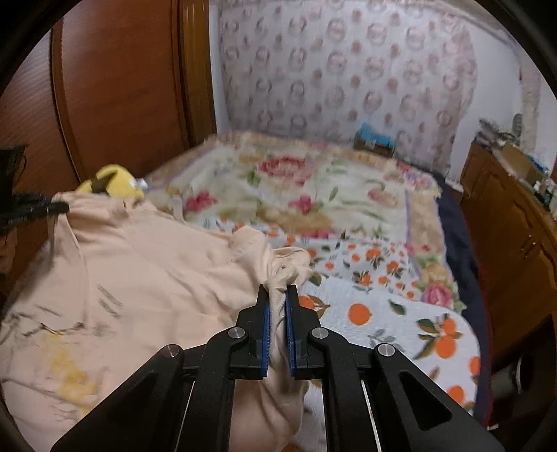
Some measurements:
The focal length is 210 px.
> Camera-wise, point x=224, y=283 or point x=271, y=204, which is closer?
point x=224, y=283
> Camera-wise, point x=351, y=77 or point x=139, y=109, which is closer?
point x=139, y=109
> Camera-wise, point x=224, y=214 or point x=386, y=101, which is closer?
point x=224, y=214
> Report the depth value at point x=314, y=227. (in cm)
60.1 centimetres
